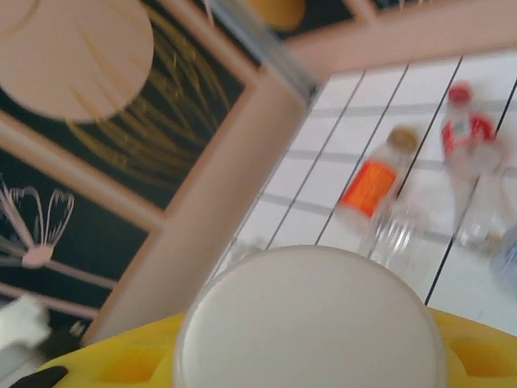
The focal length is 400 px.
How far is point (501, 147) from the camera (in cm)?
48.0
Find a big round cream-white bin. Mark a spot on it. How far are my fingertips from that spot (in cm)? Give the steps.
Where the fingertips would meet: pixel (305, 325), depth ≈ 9.3 cm
Big round cream-white bin: pixel (304, 330), depth ≈ 6.2 cm
Forward = object depth − fingertip depth = 6.2 − 9.3 = -3.1 cm
Right of the fingertips ≈ -0.1 cm
Down from the fingertips ≈ -1.1 cm
Distance = √(forward² + right² + down²) = √((-3.1)² + (-0.1)² + (-1.1)²) = 3.3 cm
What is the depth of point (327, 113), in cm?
77.1
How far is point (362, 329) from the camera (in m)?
0.062
